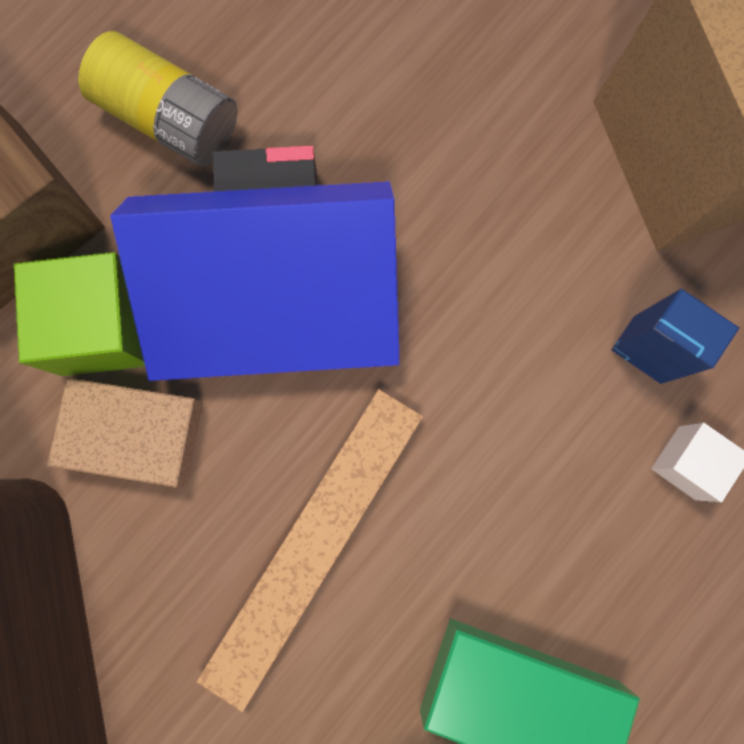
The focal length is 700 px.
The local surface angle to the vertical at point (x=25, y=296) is 90°.
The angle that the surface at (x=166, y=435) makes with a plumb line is 90°.
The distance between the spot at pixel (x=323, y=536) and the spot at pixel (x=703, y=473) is 15.8 centimeters.
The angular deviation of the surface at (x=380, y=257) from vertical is 53°.
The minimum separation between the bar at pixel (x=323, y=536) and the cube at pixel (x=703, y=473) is 10.4 centimeters.
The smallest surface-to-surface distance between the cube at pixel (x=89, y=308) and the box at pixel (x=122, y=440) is 0.4 centimeters.
